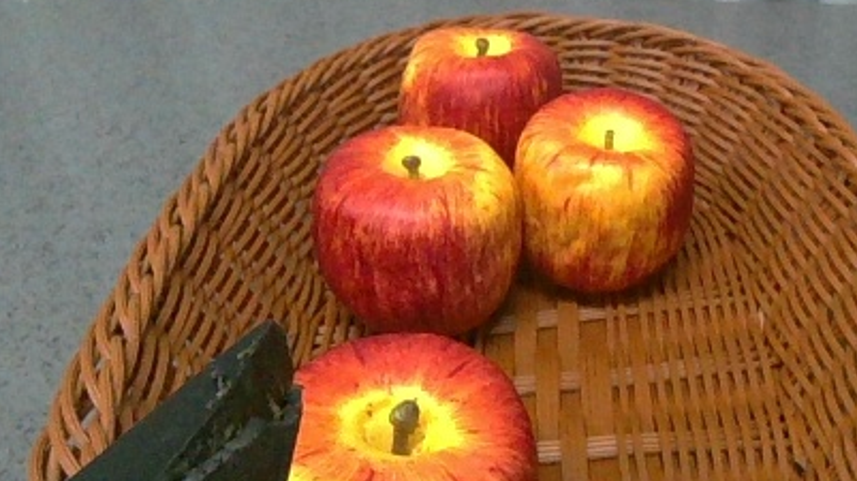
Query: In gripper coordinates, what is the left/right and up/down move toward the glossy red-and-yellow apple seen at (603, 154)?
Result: 0.8 cm right, 7.8 cm down
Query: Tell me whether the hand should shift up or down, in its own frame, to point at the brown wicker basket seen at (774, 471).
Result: Down
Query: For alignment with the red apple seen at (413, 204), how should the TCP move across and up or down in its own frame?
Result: 5.3 cm left, 7.6 cm down
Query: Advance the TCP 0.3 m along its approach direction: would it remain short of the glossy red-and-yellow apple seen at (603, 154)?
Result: No
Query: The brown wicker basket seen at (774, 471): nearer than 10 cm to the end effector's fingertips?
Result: No
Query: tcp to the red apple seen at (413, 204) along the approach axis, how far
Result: 14.3 cm
